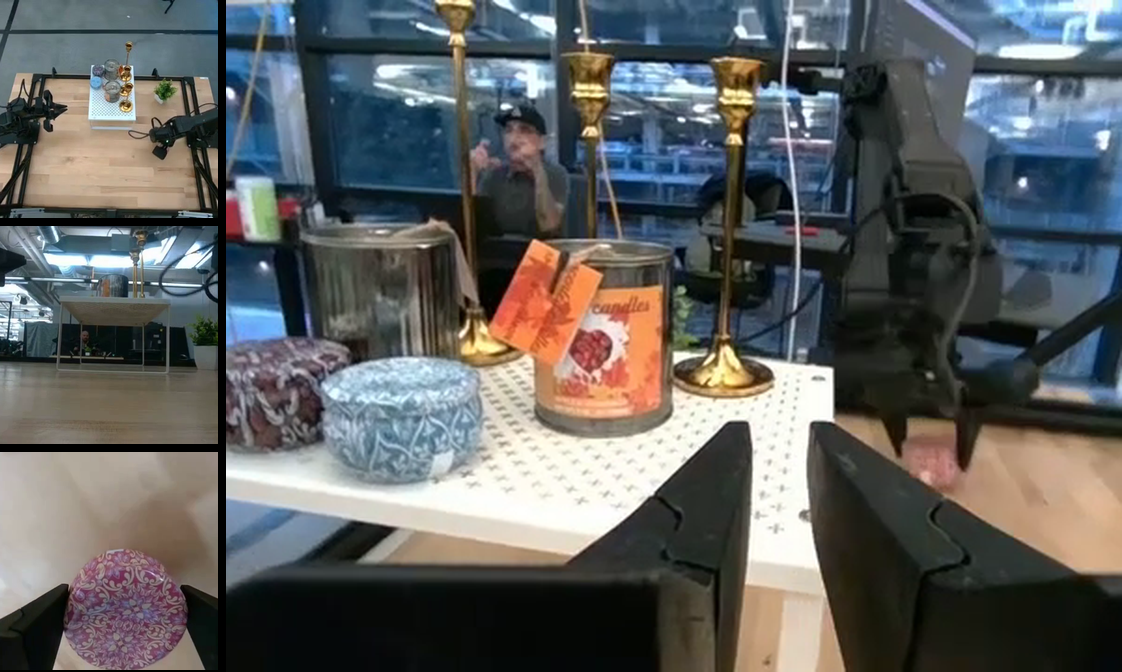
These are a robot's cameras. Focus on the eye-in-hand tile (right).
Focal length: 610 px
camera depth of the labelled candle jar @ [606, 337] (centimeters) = 30
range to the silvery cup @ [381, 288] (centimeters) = 32
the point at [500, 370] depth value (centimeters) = 41
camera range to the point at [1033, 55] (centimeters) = 317
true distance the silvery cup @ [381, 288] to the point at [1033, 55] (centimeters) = 386
